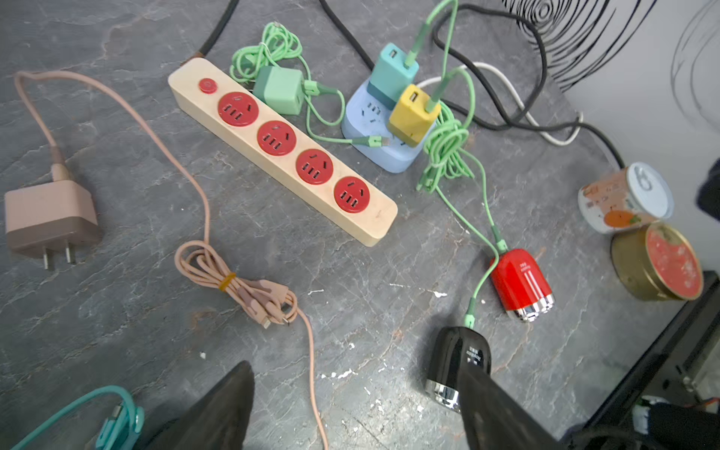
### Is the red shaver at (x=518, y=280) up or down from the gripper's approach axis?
Move down.

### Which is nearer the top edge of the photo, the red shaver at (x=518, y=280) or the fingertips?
The red shaver at (x=518, y=280) is nearer the top of the photo than the fingertips.

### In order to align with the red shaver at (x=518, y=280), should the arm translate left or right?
right

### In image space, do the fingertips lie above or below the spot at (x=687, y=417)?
In the image, the fingertips are above the spot at (x=687, y=417).

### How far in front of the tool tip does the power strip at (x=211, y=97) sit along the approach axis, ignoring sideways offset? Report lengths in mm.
The power strip at (x=211, y=97) is 206 millimetres ahead.

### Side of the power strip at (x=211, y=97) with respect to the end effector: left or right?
Going by the photo, left.

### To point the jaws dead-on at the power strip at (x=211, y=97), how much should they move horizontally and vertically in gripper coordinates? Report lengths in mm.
Shift 140 millimetres left and 84 millimetres up.

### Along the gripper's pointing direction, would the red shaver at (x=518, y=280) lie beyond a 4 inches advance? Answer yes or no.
Yes

